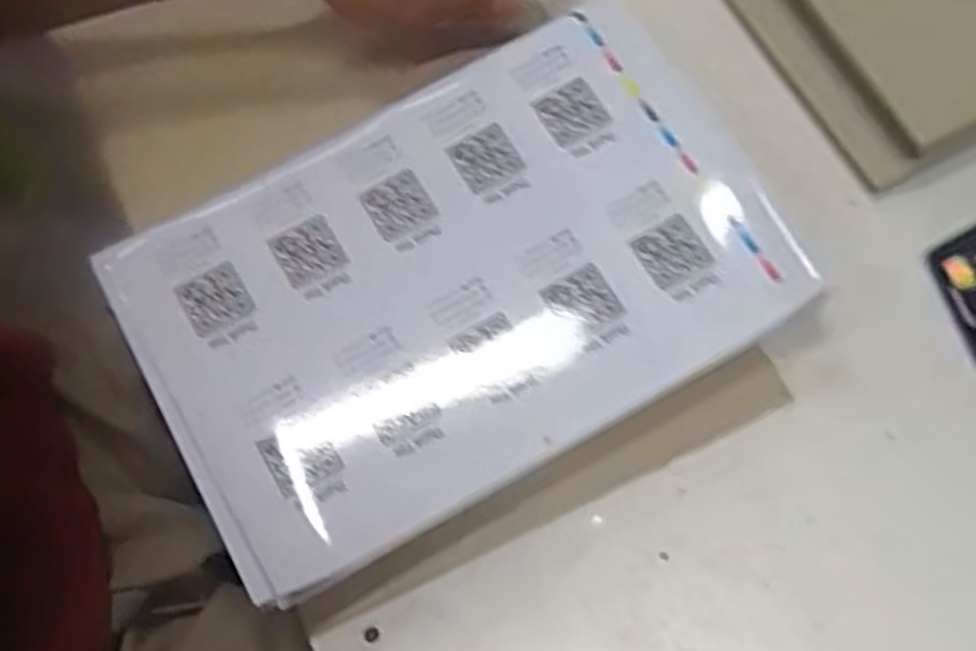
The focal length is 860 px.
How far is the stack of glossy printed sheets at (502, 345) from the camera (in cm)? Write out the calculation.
Endpoints: (174, 443), (738, 151)
Real size ≈ 33.1 cm
Size in the image = √((738 - 174)² + (443 - 151)²) = 635 px
Depth = focal length × real size / size in the image = 860 × 33.1 / 635 = 44.8 cm
